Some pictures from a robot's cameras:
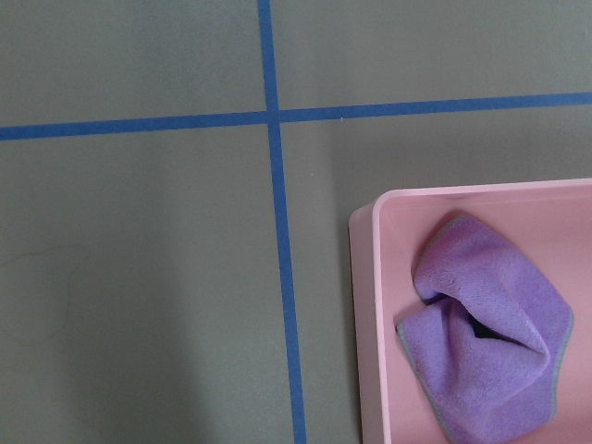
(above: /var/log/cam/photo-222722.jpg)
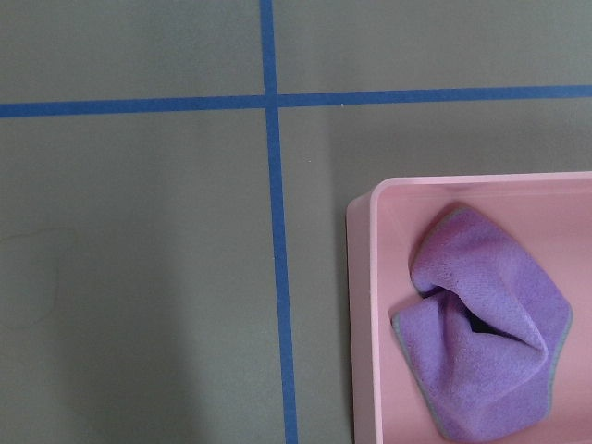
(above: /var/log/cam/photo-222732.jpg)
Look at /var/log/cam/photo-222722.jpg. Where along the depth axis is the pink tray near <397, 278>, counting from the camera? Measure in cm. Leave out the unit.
36.1

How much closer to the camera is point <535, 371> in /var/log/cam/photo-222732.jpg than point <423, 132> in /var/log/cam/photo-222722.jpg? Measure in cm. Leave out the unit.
7.0

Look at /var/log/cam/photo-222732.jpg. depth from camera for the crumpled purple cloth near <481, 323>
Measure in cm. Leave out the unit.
31.4

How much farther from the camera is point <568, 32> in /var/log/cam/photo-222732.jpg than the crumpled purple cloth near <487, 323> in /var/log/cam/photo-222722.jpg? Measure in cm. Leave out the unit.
5.7

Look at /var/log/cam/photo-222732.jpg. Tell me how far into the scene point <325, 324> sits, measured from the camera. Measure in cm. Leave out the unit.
34.9

